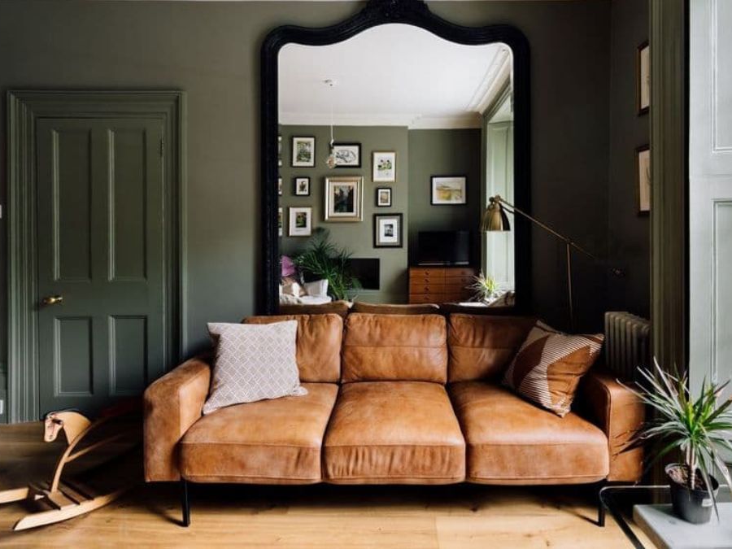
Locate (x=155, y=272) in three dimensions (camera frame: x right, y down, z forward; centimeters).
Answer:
(-134, -1, 349)

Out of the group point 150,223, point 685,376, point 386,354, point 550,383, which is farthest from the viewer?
point 150,223

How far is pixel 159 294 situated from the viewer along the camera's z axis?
3.49m

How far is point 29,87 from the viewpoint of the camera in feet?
11.6

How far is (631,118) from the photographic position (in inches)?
114

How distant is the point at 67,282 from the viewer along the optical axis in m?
3.55

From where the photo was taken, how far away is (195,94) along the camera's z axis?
11.3 ft

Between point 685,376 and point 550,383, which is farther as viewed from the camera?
point 550,383

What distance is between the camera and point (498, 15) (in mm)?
3238

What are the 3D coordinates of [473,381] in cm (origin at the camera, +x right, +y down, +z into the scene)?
(60, 59, 285)

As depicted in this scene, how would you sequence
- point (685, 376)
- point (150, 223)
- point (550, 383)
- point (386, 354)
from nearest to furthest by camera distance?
point (685, 376) → point (550, 383) → point (386, 354) → point (150, 223)

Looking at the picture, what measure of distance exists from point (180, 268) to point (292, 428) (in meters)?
1.63

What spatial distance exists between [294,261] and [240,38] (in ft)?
4.79

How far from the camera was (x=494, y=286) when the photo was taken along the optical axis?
10.6 feet

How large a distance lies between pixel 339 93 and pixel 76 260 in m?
2.02

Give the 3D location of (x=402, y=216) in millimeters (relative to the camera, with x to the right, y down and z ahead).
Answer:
(237, -370, 3332)

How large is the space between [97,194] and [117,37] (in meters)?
1.02

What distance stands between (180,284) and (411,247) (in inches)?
58.7

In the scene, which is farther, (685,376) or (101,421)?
(101,421)

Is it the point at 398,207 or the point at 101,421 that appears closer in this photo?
the point at 101,421

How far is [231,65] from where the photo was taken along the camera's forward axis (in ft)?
11.2

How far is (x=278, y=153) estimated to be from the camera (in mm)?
3367

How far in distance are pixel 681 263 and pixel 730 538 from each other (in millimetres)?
1095
